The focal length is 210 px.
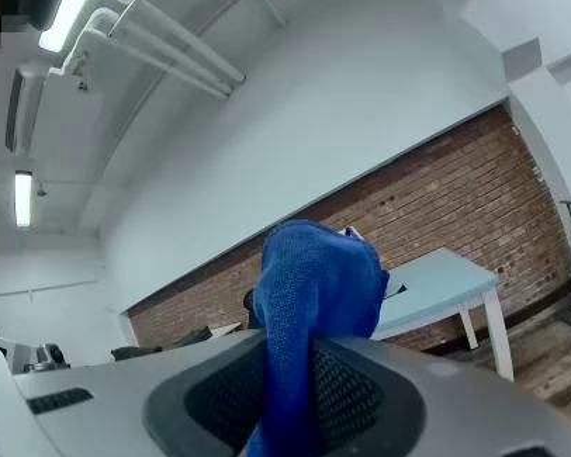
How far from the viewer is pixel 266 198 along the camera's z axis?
1694mm

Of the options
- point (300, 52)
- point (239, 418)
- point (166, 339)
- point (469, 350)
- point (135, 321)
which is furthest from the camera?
point (135, 321)

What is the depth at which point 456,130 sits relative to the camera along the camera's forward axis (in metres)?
1.145

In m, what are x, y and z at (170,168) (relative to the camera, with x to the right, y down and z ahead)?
(-1.366, -0.722, 2.309)

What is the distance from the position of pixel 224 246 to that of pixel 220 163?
2.584 ft

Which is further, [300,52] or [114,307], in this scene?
[114,307]

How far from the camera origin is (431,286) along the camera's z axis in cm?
74.5

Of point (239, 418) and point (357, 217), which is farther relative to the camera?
point (357, 217)

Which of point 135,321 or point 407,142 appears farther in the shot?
point 135,321

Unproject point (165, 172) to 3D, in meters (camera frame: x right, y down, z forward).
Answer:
(-1.473, -0.690, 2.362)

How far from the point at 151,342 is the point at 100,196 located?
2.622 meters

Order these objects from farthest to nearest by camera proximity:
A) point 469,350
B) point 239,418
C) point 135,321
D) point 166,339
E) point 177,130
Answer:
point 135,321 → point 166,339 → point 177,130 → point 469,350 → point 239,418

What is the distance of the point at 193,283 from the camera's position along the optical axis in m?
2.369

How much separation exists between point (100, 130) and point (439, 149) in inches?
136.61

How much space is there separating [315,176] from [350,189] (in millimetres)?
278

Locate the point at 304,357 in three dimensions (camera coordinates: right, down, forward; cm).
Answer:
(0.9, 6.1, 9.1)

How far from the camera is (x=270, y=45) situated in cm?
165.6

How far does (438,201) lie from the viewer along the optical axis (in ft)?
4.057

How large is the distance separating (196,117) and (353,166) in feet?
5.952

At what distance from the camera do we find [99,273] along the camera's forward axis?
11.007ft

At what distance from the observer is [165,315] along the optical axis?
273.5 cm

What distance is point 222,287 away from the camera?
213.8 centimetres

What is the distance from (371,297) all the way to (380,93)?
162.6 cm
